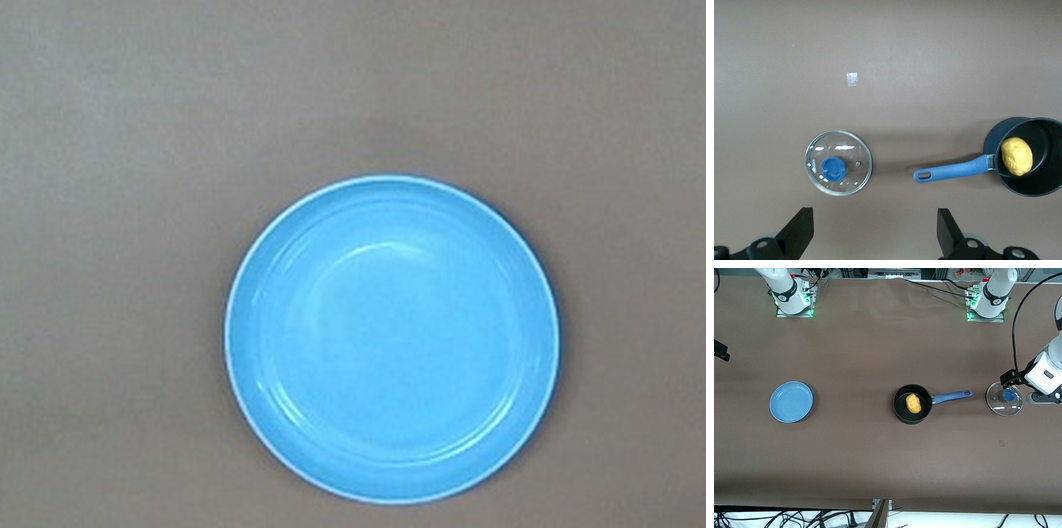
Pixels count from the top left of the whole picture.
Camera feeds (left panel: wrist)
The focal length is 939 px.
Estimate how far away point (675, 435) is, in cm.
59.1
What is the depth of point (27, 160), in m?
0.564
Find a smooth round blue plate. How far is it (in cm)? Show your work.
Pixel: (397, 338)
Endpoints: (273, 220), (511, 458)
Size in pixels = √((511 - 273)² + (458 - 220)²) = 337 px
Real size ≈ 20.2 cm
Distance = focal length × real size / size in pixels = 939 × 20.2 / 337 = 56.3 cm
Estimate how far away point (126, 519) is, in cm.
60.6
